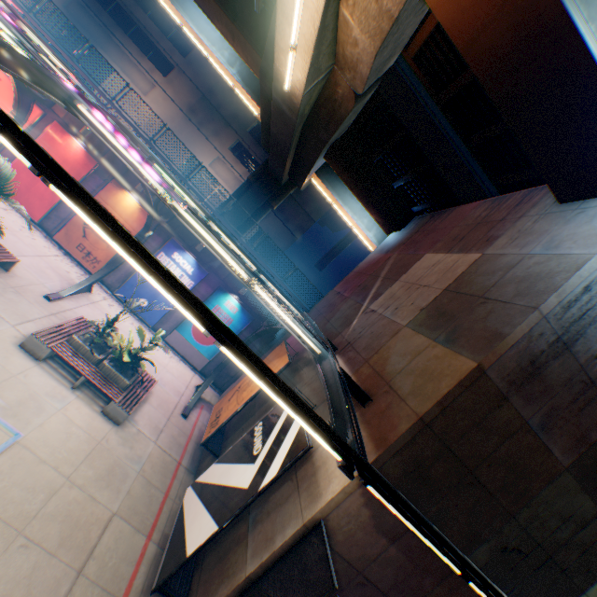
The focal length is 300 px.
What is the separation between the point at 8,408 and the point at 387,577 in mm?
9841

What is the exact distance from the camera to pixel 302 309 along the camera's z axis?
56.9 ft

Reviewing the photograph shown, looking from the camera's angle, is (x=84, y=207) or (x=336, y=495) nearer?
(x=84, y=207)

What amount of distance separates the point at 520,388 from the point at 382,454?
2970 mm

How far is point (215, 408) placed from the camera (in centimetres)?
1280

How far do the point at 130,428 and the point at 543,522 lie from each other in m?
11.7

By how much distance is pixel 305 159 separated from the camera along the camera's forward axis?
1747 cm

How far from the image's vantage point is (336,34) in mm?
8641

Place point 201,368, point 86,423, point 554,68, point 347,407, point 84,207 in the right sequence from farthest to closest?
point 201,368 → point 86,423 → point 554,68 → point 347,407 → point 84,207

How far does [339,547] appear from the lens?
19.3 ft

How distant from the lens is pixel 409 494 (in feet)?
19.3

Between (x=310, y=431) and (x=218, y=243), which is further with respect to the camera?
(x=218, y=243)

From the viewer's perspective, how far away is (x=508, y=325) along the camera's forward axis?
5.79 m

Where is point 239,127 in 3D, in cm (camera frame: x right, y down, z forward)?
(-685, -1980, 3453)

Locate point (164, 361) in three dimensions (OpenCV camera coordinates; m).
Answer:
(-6.87, 3.23, 15.31)

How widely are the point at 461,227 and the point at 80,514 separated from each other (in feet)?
46.5

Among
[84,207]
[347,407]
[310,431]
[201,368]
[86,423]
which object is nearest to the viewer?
[84,207]

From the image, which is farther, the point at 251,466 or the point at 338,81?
the point at 338,81

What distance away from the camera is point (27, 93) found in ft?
41.3

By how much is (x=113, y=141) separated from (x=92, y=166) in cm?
1202

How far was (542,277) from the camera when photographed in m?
6.11

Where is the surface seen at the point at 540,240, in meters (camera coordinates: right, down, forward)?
(5.73, -1.38, 7.07)

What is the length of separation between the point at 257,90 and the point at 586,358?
863 inches
